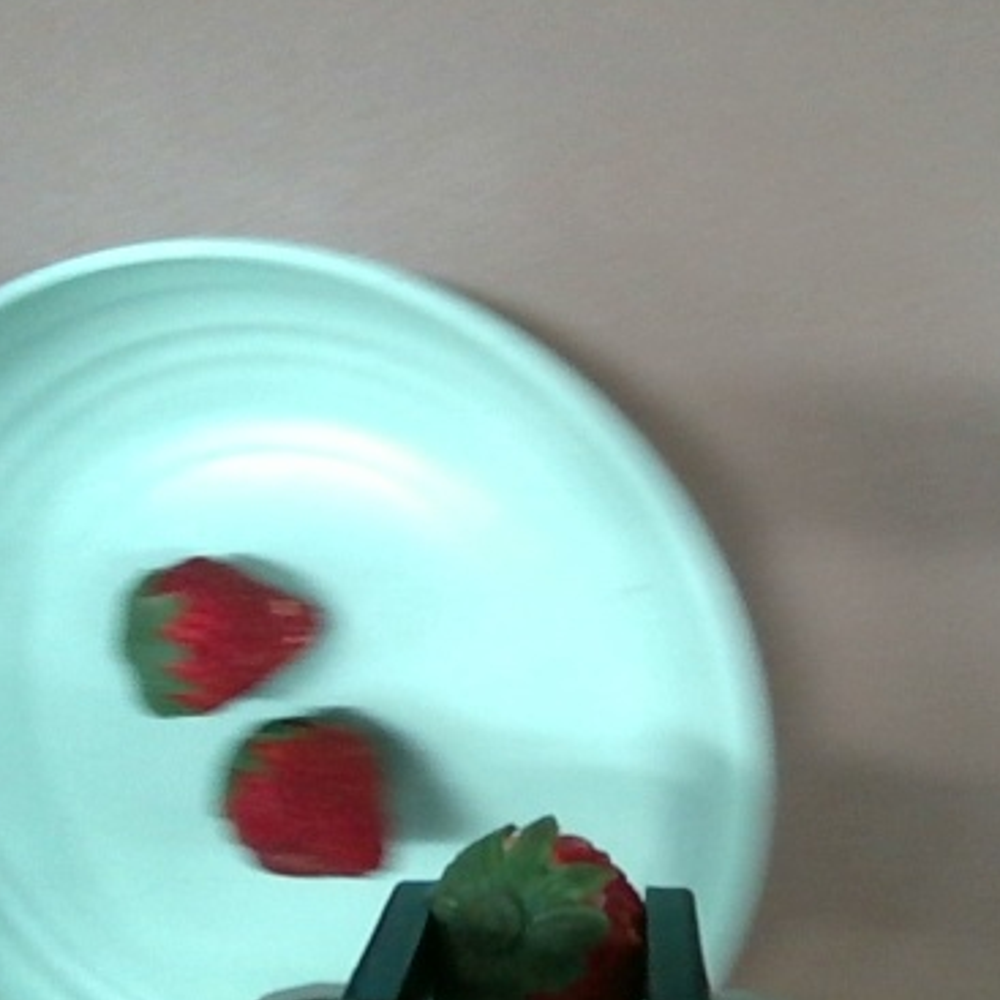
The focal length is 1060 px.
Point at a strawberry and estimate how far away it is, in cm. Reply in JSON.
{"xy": [535, 914], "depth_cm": 13.8}
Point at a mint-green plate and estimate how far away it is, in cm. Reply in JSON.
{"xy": [28, 867], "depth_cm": 23.5}
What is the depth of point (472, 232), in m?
0.205
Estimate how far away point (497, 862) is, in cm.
14.5
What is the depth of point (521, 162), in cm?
20.1
